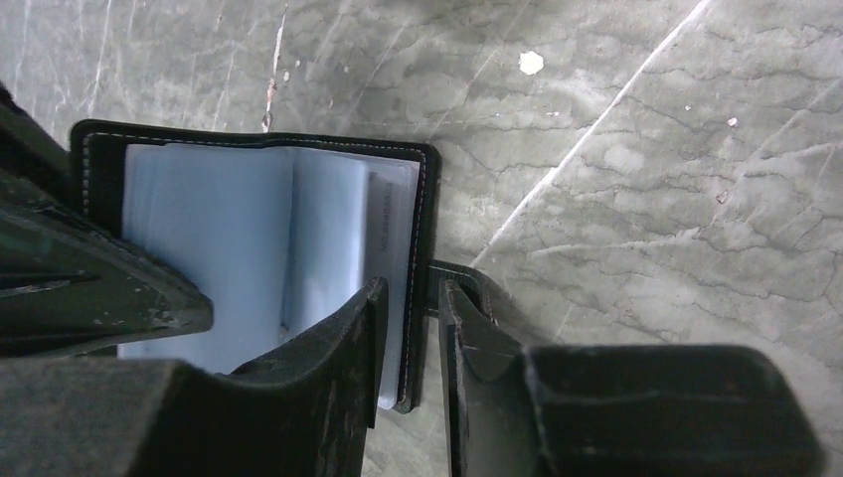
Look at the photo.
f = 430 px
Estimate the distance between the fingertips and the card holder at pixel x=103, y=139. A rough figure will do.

about 4 in

